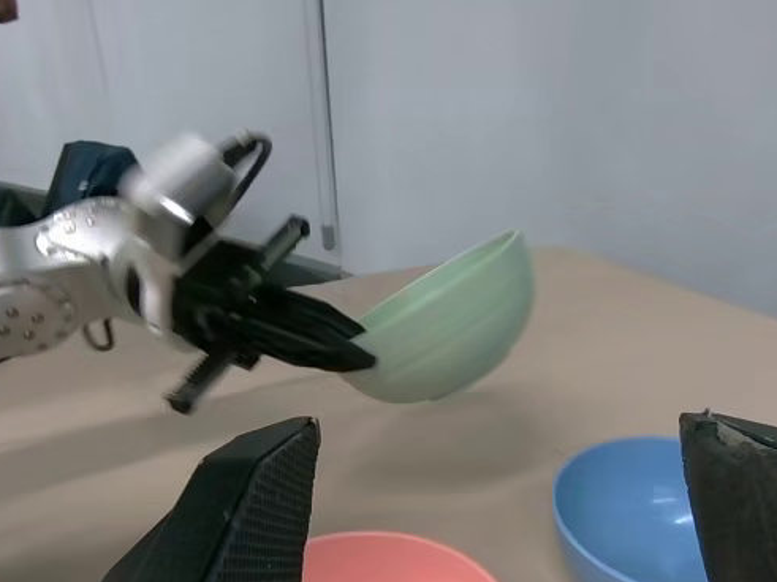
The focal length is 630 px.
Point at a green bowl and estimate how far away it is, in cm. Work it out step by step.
Location: (442, 334)
Opposite edges: (353, 386), (532, 279)
Apparent size = √((532 - 353)² + (386 - 279)²) = 209 px
True size ≈ 12.4 cm
Distance = focal length · true size / apparent size = 630 · 12.4 / 209 = 37.4 cm
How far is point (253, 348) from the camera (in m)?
0.340
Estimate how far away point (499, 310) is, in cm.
35.8
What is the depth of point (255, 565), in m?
0.070
